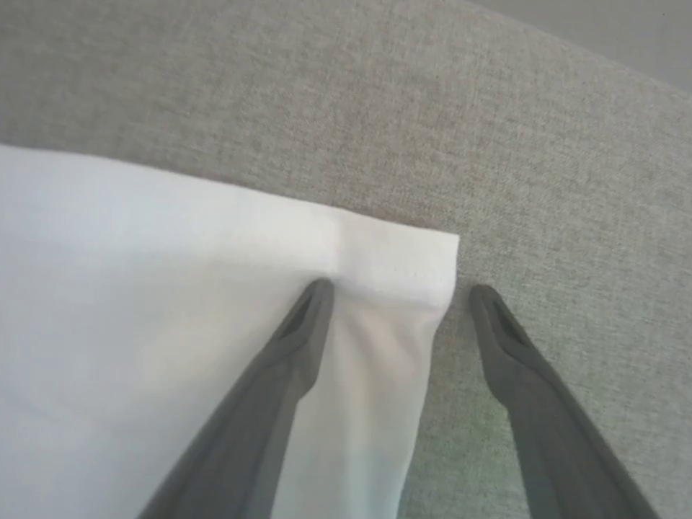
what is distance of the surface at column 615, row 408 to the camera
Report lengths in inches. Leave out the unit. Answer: 4
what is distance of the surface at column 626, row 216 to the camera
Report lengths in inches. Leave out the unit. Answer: 4
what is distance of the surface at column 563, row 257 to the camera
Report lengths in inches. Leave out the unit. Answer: 4
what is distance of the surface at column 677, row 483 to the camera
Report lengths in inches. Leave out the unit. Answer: 4
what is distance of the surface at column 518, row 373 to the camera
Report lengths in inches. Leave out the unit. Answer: 3
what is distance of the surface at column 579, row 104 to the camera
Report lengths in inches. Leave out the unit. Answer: 4
